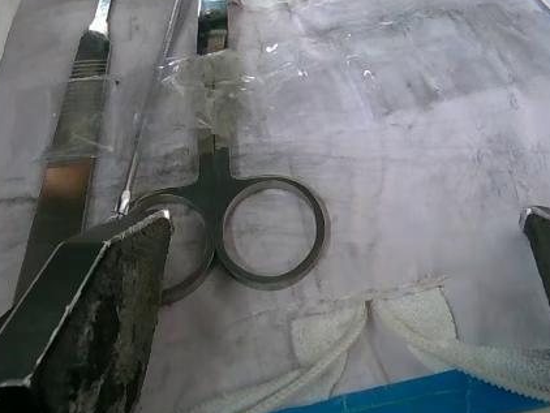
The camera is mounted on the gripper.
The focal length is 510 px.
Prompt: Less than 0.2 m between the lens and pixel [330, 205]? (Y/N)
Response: Y

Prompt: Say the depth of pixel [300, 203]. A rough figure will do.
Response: 0.11 m

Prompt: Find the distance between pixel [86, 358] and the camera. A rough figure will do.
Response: 0.06 m

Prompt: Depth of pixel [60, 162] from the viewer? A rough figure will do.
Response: 0.12 m

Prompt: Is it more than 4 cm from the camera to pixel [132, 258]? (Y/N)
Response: Y

